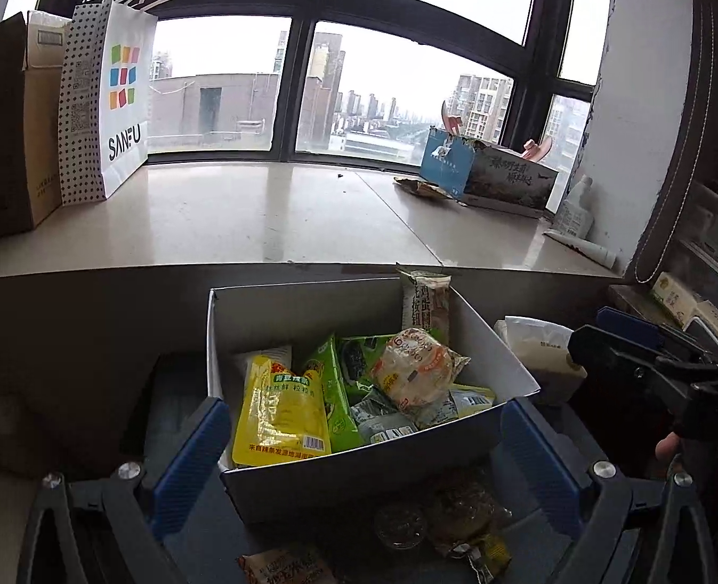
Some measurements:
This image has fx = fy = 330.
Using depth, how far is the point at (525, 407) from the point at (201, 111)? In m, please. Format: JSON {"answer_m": 0.922}
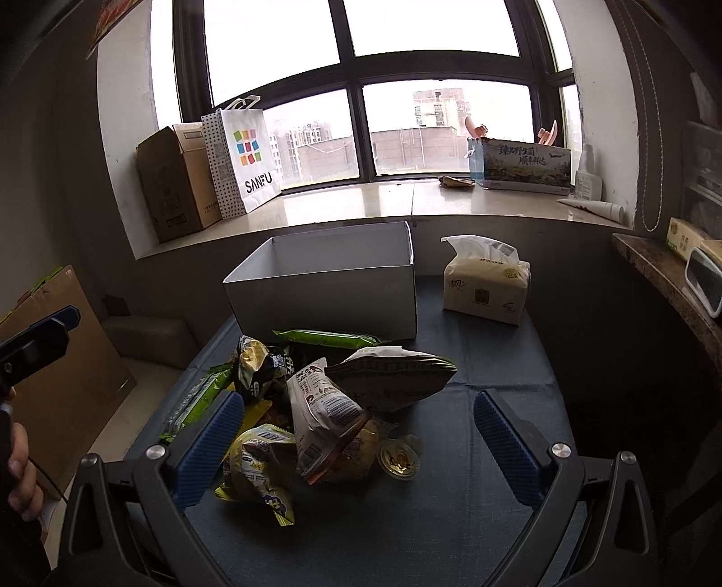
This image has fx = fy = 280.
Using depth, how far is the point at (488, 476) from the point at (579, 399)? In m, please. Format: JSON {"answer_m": 0.769}
